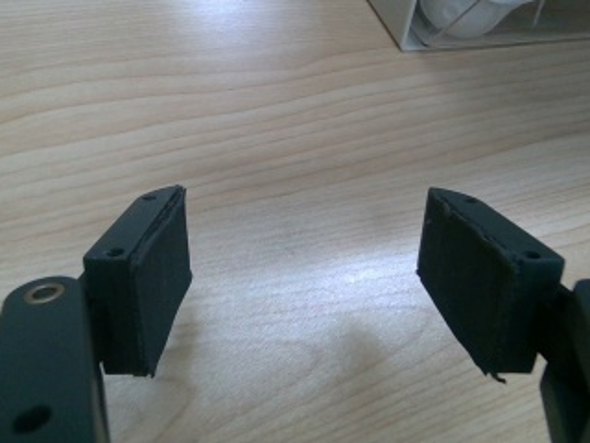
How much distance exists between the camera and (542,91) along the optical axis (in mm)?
200

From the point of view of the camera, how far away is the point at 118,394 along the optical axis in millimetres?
104

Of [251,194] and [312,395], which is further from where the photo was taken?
[251,194]

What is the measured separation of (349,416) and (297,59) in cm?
15.2

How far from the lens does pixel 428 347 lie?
122 millimetres

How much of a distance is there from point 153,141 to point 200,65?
0.159ft

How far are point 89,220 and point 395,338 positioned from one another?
10.5 cm

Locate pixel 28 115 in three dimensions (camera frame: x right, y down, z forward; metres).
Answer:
(-0.103, -0.041, 0.150)

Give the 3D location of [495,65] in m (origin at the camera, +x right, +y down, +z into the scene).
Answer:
(0.102, -0.080, 0.207)

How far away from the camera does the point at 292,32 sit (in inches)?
7.87

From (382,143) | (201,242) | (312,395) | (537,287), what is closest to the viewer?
(537,287)

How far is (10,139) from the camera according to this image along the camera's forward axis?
143 millimetres

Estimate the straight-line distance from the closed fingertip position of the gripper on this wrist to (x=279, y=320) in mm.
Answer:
37

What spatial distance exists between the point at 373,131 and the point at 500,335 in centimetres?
11.2

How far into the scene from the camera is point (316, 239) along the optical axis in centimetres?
13.8

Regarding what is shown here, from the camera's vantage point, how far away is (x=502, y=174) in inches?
6.53

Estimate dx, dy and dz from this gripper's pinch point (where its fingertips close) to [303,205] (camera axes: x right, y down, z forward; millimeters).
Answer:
(2, -1, 37)

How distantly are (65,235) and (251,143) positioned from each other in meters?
0.07

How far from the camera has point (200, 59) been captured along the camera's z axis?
0.589ft

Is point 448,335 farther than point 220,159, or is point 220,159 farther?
point 220,159

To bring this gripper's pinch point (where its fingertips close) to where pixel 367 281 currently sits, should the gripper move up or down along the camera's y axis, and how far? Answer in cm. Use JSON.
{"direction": "down", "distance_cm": 2.4}

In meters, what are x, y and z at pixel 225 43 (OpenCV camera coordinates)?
(-0.033, -0.084, 0.188)

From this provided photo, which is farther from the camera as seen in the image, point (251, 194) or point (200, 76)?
point (200, 76)

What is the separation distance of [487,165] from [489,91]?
1.95 inches

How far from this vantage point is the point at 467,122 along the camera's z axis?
0.591ft

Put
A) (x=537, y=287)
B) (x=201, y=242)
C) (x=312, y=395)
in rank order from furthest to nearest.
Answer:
(x=201, y=242), (x=312, y=395), (x=537, y=287)

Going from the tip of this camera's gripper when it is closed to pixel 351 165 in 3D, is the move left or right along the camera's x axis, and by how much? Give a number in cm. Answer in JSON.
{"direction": "right", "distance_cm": 2.1}
